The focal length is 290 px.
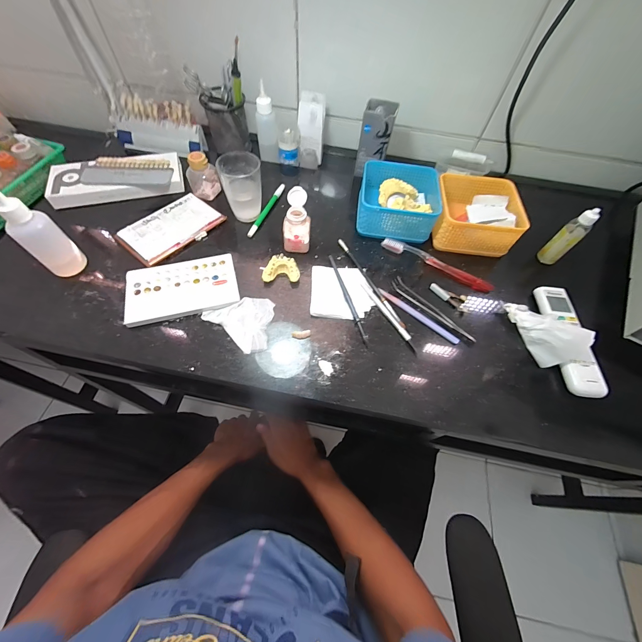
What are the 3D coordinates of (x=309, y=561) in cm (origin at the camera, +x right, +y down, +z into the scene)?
(-1.6, 33.0, 39.2)

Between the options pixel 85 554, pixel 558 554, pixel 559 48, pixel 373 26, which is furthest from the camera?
pixel 558 554

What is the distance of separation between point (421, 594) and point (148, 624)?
279mm

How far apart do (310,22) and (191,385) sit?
834 mm

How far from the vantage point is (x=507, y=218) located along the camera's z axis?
1.501 ft

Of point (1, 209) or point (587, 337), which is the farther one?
point (587, 337)

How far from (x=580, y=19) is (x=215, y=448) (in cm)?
89.8

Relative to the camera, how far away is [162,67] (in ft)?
1.71

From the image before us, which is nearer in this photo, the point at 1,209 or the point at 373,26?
the point at 1,209

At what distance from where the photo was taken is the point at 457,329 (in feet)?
1.37

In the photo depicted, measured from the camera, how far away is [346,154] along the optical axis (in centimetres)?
65.3

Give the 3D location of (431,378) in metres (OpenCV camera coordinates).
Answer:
(0.146, 0.076, 0.380)

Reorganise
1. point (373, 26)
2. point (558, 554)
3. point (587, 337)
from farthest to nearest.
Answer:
point (558, 554) > point (373, 26) > point (587, 337)

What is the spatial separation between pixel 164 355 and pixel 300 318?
18.9 cm

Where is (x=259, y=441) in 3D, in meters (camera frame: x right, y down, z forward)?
(-0.120, 0.234, 0.558)

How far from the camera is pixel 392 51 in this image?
2.265ft

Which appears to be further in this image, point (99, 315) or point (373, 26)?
point (373, 26)

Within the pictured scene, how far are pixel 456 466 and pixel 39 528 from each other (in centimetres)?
120.5

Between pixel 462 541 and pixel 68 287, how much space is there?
2.195 ft

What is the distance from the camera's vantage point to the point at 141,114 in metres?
0.56

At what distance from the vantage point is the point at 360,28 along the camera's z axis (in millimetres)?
663

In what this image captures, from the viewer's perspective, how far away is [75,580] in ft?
0.95

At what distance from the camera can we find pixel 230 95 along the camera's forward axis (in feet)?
1.75
